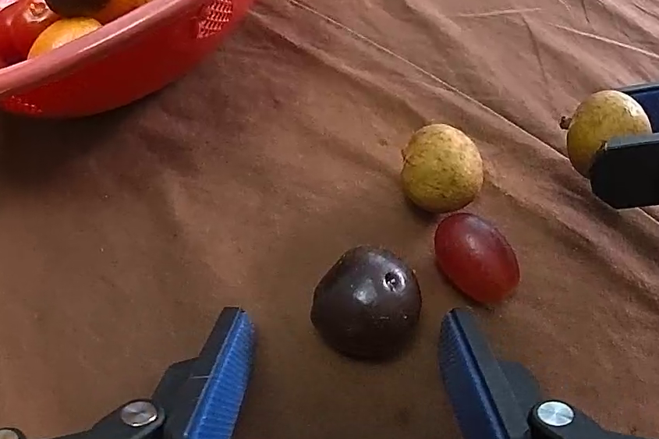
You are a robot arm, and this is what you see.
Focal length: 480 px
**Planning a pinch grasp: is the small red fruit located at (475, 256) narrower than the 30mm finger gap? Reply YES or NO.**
YES

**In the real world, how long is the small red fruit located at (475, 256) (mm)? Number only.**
28

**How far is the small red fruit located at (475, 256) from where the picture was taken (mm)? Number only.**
126

